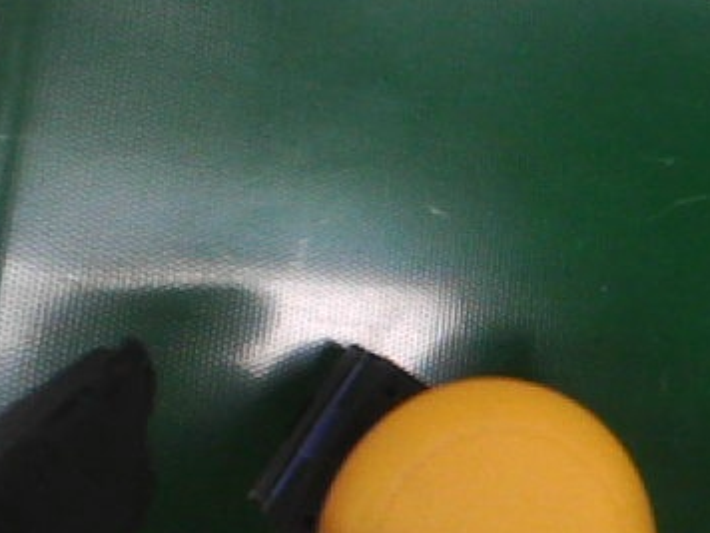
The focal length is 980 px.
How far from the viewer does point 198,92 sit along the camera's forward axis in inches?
7.02

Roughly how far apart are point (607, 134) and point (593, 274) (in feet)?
0.092

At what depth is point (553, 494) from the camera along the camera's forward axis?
0.116 meters

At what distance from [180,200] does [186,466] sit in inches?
1.79

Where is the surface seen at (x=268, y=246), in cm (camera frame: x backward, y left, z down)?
(-17.9, 1.5, -0.4)

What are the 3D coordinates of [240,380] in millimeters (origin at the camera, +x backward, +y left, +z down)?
(-177, 20, 20)

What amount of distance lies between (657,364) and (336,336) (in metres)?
0.063

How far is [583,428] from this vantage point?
0.395ft

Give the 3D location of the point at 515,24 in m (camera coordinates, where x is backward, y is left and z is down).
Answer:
(-0.188, -0.031, -0.047)

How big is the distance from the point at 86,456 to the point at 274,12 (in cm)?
10.3

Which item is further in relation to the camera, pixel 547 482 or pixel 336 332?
pixel 336 332

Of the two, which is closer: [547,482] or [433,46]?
[547,482]

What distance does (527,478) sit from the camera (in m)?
0.116

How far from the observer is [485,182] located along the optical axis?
185 mm

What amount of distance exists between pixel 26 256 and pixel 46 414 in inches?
3.26

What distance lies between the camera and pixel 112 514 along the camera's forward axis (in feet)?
0.354

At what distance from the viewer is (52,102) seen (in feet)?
0.572

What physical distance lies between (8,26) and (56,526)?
108mm

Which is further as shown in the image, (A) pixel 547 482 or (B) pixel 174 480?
(B) pixel 174 480

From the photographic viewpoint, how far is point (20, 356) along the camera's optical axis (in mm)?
172

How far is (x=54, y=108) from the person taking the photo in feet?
0.573
